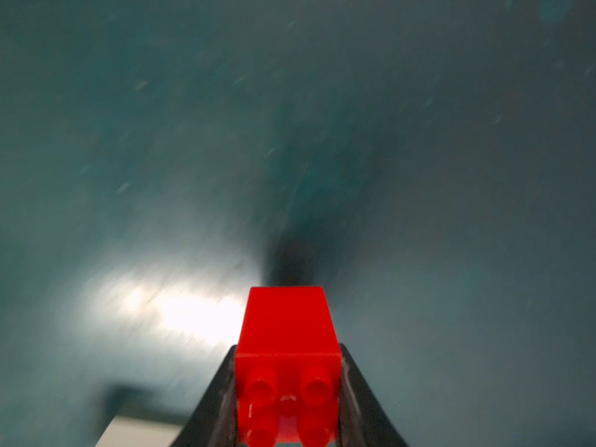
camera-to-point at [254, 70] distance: 0.107 m
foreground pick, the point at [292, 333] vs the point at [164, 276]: the point at [292, 333]
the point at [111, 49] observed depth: 0.101 m
